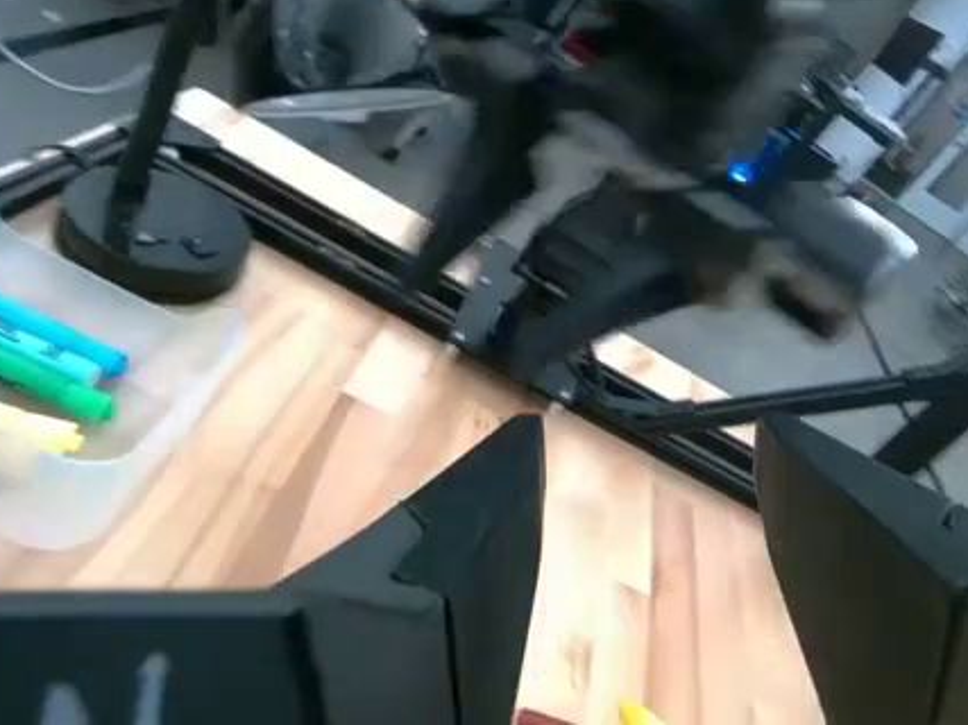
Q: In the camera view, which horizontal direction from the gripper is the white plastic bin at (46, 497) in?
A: left
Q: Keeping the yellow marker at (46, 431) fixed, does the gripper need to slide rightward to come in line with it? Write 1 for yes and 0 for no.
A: 0
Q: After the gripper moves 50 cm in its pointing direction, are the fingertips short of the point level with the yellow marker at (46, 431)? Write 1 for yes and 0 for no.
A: 0
